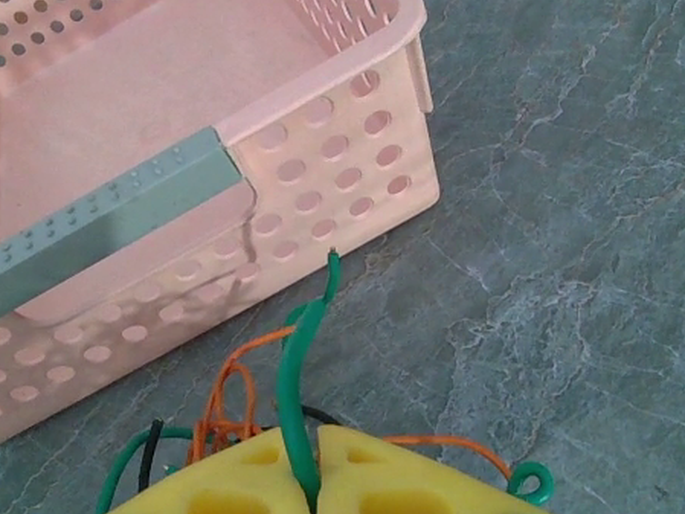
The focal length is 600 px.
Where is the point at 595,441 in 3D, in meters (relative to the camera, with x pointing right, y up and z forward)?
(0.067, -0.049, 0.162)

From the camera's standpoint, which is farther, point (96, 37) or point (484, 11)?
point (96, 37)

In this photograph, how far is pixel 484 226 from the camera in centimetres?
21.0

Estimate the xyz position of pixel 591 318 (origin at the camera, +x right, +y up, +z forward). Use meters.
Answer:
(0.074, -0.018, 0.181)

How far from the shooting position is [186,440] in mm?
199

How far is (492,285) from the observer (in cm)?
19.7

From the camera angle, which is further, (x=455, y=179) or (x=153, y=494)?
(x=455, y=179)

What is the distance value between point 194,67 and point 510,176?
0.194 m

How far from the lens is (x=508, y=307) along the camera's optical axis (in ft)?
0.626

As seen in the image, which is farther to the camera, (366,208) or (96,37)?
(96,37)

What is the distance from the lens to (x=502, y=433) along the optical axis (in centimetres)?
17.0

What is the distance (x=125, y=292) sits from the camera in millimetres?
187

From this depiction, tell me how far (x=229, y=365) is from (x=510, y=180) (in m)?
0.120

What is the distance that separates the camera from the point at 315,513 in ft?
0.224

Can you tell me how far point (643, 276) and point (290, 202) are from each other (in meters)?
0.109

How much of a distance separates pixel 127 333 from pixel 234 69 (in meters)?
0.167

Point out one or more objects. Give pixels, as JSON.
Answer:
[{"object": "cables", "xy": [290, 380]}]

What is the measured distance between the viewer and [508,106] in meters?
0.239
